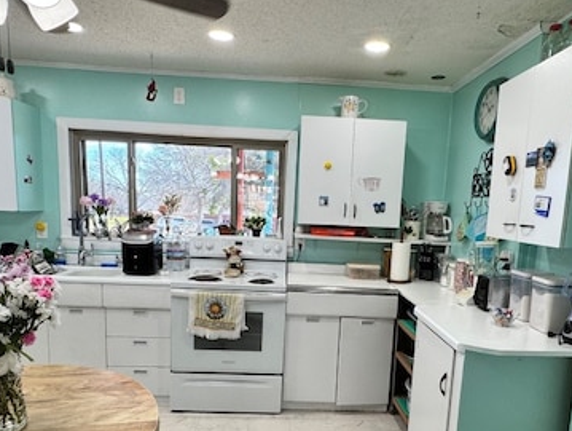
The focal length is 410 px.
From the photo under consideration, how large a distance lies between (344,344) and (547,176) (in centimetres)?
163

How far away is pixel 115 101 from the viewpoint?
3.46 meters

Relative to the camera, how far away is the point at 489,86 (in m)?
2.70

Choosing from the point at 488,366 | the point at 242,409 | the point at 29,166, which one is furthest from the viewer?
the point at 29,166

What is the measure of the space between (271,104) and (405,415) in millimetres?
2547

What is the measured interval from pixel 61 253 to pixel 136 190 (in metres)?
0.78

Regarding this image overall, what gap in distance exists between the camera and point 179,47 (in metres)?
2.93

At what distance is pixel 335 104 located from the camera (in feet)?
11.2

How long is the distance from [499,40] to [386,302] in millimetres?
1728

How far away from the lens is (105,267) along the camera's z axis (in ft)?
11.0

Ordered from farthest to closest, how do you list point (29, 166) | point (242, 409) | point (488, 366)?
point (29, 166) → point (242, 409) → point (488, 366)

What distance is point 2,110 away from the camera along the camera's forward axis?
10.5 feet

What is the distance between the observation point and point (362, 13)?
2.26 meters

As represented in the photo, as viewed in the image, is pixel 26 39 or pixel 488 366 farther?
pixel 26 39

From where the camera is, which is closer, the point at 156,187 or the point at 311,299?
the point at 311,299

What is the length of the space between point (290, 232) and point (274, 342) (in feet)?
3.34

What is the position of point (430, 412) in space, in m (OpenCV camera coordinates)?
(0.70, 0.95, 1.79)

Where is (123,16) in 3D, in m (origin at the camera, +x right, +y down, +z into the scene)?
(-0.89, -1.07, 2.51)

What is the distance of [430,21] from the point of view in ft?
7.52

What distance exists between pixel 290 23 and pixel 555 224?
5.68ft

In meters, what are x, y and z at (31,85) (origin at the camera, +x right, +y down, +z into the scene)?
(-1.95, -0.96, 3.46)

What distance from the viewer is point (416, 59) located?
286 cm

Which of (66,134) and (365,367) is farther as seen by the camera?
(66,134)
